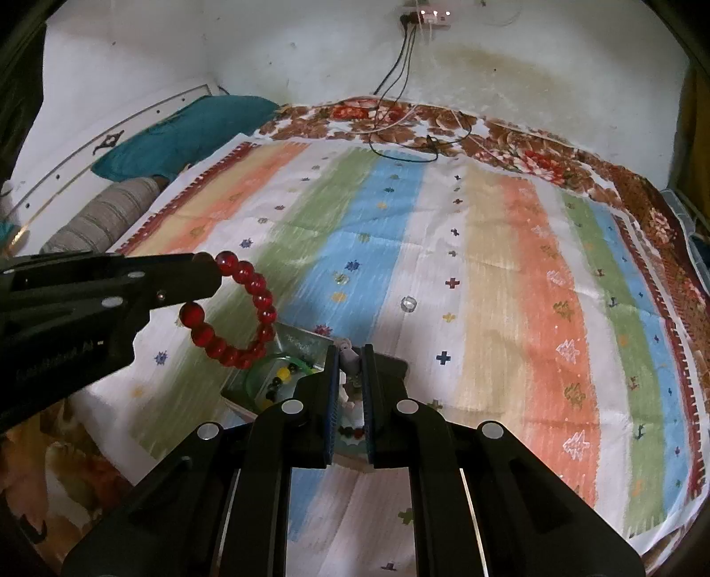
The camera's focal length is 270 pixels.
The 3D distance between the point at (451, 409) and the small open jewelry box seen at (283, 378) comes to 0.173 m.
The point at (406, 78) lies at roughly 0.735 m from the camera.
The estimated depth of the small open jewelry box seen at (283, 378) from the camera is 0.262 m.
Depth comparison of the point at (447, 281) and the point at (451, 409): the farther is the point at (447, 281).
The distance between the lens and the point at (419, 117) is 0.781 m.
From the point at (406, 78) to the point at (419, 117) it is 0.164 m.
